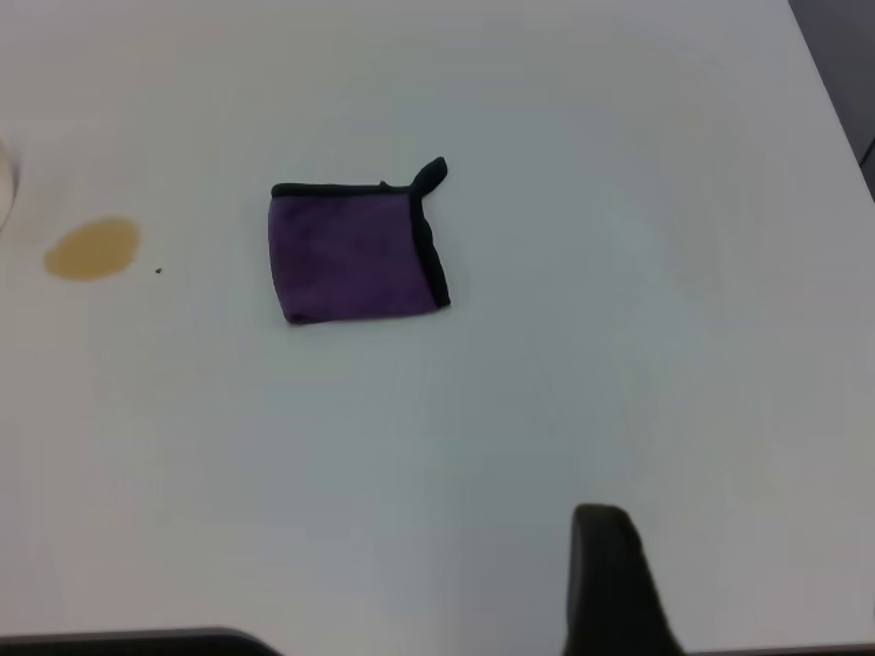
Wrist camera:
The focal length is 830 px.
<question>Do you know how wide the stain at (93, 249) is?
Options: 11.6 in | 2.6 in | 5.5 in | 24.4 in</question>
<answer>2.6 in</answer>
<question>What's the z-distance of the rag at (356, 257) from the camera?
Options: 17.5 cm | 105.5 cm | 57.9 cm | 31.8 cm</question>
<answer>57.9 cm</answer>
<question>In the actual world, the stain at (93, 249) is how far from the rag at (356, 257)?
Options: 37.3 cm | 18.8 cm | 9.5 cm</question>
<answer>18.8 cm</answer>
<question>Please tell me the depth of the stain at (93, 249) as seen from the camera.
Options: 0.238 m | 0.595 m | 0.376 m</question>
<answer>0.595 m</answer>
